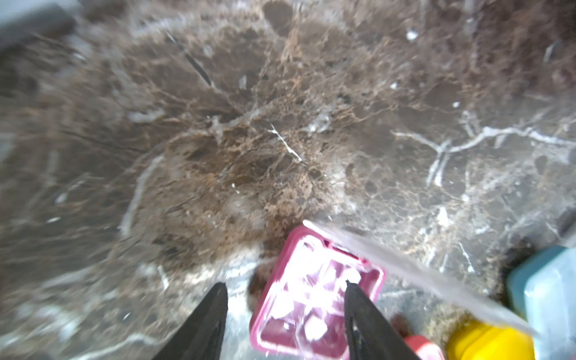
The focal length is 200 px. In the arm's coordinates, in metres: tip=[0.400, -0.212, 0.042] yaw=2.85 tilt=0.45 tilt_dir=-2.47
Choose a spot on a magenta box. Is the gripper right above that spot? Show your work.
Magenta box: at (297, 323)
Where the gripper would land: (278, 277)
Offset right in the image ≈ 0.014 m
Offset up in the image ≈ -0.036 m
Image right, in the arm's axes = (cos(yaw), sin(yaw)) = (cos(2.85), sin(2.85)) = (-0.958, 0.287)
Image up, in the arm's axes = (-sin(yaw), cos(yaw)) = (-0.287, -0.958)
Move = offset right × image right + offset up × image up = 0.014 × (-0.958, 0.287) + (-0.036) × (-0.287, -0.958) = (-0.003, 0.039) m
Goal = tip + move = (0.400, -0.212) + (-0.003, 0.039) = (0.397, -0.173) m
Length of the move = √((-0.003)² + 0.039²) = 0.039 m
Lined up (within 0.02 m)? 0.039 ≥ 0.02, so no
